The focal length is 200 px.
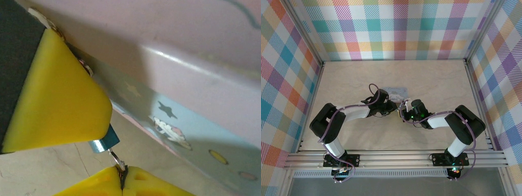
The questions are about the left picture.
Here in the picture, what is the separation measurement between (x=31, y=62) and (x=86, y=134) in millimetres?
32

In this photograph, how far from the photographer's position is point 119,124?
14.1 centimetres

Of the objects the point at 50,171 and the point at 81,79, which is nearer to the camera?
the point at 81,79

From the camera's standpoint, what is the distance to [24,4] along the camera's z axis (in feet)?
0.251

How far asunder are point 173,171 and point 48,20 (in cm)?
9.9

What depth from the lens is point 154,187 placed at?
0.236ft

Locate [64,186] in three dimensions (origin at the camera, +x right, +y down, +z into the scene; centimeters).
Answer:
(-4.7, 6.2, 13.6)

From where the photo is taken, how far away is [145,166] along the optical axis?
0.122m

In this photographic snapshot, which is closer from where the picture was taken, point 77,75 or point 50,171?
point 77,75

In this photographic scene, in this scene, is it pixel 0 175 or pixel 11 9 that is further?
pixel 0 175

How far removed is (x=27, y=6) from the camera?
0.248ft

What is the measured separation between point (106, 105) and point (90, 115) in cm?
1.0

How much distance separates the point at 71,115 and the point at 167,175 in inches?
2.99

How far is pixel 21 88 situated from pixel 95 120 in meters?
0.031

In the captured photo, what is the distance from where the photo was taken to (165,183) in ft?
0.244

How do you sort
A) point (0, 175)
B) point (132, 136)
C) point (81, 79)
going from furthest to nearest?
point (0, 175)
point (132, 136)
point (81, 79)

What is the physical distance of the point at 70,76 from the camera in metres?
0.063

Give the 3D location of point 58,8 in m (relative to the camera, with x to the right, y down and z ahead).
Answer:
(-0.023, -0.029, 0.064)

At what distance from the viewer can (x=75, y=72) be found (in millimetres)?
65

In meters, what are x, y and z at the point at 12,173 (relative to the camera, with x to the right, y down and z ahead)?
(-0.098, 0.063, 0.158)

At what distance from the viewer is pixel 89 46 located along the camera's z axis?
67mm

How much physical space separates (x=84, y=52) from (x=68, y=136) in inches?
1.30

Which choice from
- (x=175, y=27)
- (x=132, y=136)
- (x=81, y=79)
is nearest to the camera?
(x=175, y=27)
